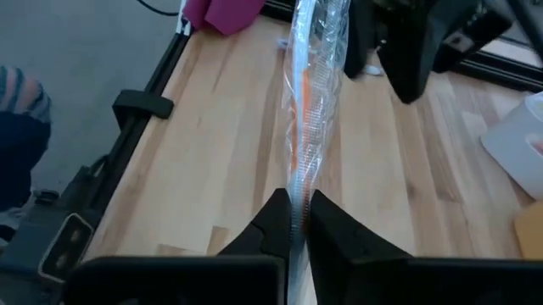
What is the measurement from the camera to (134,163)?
278 mm

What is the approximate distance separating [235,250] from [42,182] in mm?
1299

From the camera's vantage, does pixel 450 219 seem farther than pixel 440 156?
No

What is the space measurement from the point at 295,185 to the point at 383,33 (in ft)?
0.535

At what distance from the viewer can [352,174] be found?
0.337m

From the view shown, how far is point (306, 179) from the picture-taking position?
9.9 cm

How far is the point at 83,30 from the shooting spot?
1483mm

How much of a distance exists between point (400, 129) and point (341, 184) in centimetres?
14.9

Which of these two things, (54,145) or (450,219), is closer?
(450,219)

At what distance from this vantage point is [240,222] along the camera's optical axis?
273 mm

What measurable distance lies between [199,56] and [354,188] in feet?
0.892

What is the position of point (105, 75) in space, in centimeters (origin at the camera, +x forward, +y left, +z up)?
(135.9, 82.6, 38.5)

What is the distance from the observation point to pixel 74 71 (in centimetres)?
132.7

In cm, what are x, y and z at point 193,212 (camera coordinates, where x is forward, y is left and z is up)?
(26.7, 7.6, -5.7)

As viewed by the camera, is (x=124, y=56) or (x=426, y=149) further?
(x=124, y=56)

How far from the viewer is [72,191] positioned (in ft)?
0.699

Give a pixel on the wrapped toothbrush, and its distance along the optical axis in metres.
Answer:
(298,199), 0.096 metres

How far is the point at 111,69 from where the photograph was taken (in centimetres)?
139.0
